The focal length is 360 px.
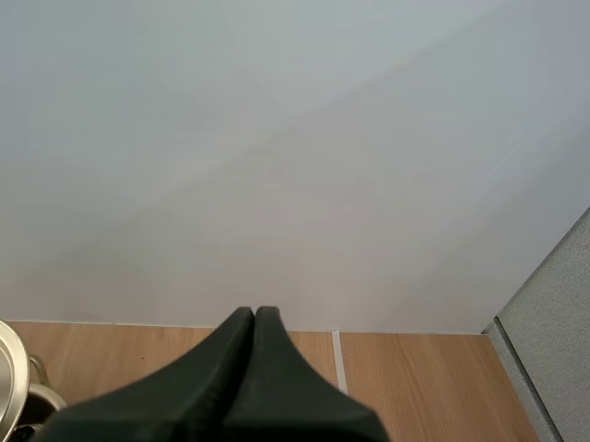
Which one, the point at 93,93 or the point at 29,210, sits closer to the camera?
the point at 93,93

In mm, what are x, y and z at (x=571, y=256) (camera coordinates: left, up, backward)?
(-351, -41, -453)

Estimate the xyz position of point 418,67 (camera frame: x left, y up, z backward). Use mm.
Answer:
(-104, 136, -307)

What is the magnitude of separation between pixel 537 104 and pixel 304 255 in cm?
29.6

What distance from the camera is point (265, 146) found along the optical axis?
353mm

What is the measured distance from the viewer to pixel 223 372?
0.234ft

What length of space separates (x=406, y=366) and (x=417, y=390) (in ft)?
0.124

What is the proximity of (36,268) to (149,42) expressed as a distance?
1.147 ft

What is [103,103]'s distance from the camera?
0.316m

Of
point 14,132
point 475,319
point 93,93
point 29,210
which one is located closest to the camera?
point 93,93

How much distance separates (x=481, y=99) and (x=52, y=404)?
54.8 cm

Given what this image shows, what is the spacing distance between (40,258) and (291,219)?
0.324 metres

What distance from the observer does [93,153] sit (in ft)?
1.146

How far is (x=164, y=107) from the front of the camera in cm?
32.1

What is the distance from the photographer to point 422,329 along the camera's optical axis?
596mm

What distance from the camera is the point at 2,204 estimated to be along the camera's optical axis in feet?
1.275

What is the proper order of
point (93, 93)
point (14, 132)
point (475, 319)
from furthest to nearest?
point (475, 319)
point (14, 132)
point (93, 93)

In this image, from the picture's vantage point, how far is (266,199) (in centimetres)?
39.7

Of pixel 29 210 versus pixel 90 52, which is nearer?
pixel 90 52

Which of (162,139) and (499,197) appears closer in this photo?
(162,139)

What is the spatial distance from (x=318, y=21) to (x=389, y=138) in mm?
128

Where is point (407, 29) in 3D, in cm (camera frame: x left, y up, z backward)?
(-8.8, 15.8, -28.6)

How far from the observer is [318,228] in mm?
430
